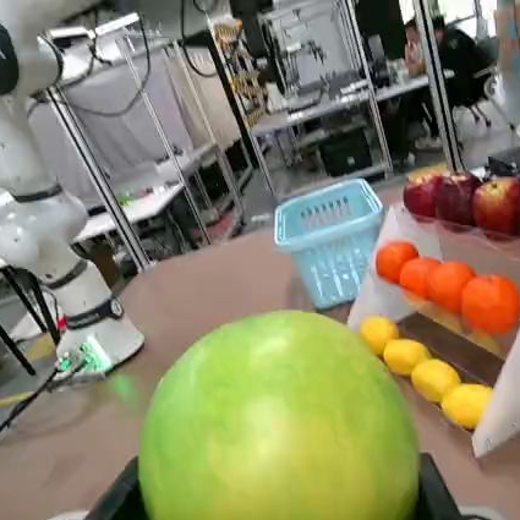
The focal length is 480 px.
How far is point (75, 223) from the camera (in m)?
1.00
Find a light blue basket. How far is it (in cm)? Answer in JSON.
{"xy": [328, 237], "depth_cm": 91.4}
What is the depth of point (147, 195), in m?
3.19
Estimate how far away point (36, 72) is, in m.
0.84
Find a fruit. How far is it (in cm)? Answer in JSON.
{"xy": [279, 452], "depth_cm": 10.4}
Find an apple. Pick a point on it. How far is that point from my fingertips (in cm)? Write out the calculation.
Where the fingertips would meet: at (286, 461), depth ≈ 15.6 cm
Apple: at (497, 198), depth ≈ 59.8 cm
Ahead = object depth - fingertip depth = 59.8 - 15.6 = 44.2 cm
Right of the fingertips ≈ 24.3 cm
Down from the fingertips ≈ -17.8 cm
Total distance = sqrt(ahead^2 + right^2 + down^2) = sqrt(44.2^2 + 24.3^2 + (-17.8)^2) = 53.5 cm
